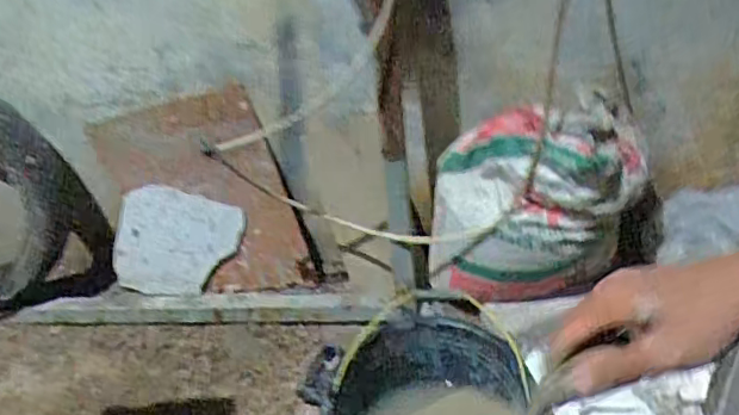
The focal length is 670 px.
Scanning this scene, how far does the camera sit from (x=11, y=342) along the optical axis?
1376 millimetres

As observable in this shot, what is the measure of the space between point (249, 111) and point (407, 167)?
1.088 feet

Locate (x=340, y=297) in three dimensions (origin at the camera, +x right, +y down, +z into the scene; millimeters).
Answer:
(-59, 183, 1358)

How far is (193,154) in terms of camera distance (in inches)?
54.73

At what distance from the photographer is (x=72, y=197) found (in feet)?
4.57

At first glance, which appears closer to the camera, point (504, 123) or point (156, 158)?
point (504, 123)

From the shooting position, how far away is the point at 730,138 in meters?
1.20

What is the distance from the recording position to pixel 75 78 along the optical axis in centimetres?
128.6

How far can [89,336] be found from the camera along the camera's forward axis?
1.35 m

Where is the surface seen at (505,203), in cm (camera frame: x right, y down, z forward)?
(22.3, -0.7, 109.2)

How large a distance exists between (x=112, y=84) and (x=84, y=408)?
24.05 inches

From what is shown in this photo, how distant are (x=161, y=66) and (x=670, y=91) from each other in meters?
0.97

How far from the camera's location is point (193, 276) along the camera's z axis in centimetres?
142.4

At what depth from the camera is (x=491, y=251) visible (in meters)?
1.09

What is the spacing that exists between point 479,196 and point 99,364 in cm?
80.8

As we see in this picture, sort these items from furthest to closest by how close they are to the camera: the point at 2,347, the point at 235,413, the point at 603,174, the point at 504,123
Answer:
the point at 2,347
the point at 235,413
the point at 504,123
the point at 603,174

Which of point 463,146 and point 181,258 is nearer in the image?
point 463,146

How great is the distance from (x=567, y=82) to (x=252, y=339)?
751 mm

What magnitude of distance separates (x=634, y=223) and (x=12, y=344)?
4.053ft

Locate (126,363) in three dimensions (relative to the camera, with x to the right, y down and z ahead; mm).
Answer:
(-473, 304, 1305)

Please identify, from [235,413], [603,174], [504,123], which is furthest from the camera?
[235,413]

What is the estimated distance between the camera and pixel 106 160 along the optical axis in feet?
4.60

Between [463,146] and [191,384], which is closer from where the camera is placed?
[463,146]
